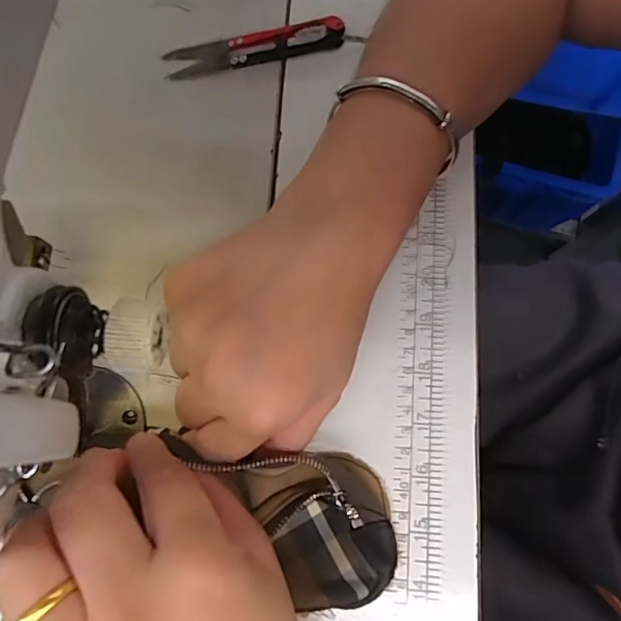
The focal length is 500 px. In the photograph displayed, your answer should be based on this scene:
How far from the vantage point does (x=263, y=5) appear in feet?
1.04

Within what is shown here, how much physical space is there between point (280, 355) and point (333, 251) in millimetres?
49

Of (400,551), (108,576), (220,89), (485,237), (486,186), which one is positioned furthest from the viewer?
(485,237)

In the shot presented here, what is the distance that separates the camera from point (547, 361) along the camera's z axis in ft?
1.31

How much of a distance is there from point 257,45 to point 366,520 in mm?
267

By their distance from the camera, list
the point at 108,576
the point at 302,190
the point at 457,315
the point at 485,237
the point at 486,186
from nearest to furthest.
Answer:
the point at 108,576
the point at 302,190
the point at 457,315
the point at 486,186
the point at 485,237

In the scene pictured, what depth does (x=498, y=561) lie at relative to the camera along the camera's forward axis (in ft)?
1.16

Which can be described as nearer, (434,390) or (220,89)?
(434,390)

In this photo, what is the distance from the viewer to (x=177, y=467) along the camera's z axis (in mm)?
191

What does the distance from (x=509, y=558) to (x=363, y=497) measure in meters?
0.18

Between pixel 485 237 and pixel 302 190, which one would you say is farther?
pixel 485 237

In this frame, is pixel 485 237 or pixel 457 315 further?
pixel 485 237

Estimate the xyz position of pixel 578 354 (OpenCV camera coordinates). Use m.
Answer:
(0.210, 0.034, 0.392)

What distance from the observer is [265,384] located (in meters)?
0.18

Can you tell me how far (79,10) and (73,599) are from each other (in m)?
0.32

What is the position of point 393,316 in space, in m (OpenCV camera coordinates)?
(0.044, 0.003, 0.265)

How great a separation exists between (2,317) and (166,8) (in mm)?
259

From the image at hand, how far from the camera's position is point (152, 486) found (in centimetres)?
18.3

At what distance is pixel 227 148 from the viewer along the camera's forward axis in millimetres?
290

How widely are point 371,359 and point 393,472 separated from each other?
0.186ft

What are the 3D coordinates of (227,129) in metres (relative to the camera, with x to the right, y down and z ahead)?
(-0.049, -0.105, 0.290)

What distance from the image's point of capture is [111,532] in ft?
0.51

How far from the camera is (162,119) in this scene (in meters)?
0.29
